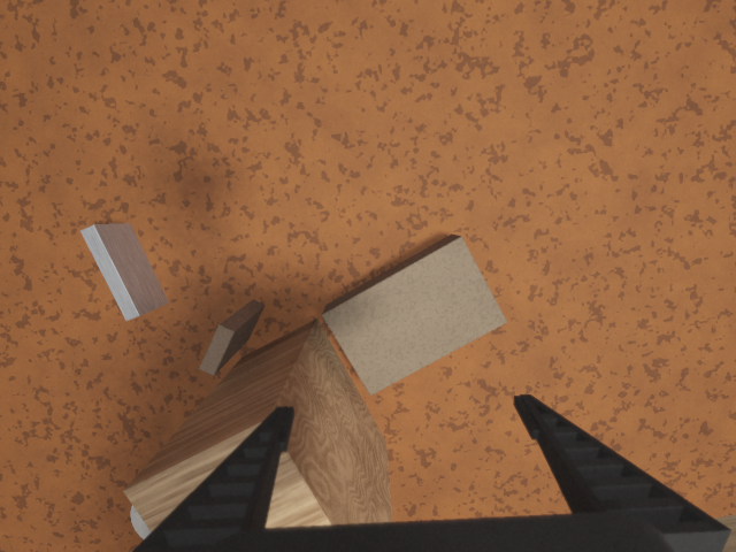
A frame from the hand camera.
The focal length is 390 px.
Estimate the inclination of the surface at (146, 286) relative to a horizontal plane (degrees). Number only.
90
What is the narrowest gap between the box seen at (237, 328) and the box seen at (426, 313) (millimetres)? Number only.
61
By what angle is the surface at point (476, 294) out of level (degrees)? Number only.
0
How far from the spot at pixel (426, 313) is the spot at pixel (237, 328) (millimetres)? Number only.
160
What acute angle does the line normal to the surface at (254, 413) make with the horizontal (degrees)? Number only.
0
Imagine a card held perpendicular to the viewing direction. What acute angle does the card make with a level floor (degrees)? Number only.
9
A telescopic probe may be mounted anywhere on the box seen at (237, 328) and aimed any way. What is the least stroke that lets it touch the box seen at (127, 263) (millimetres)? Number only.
73
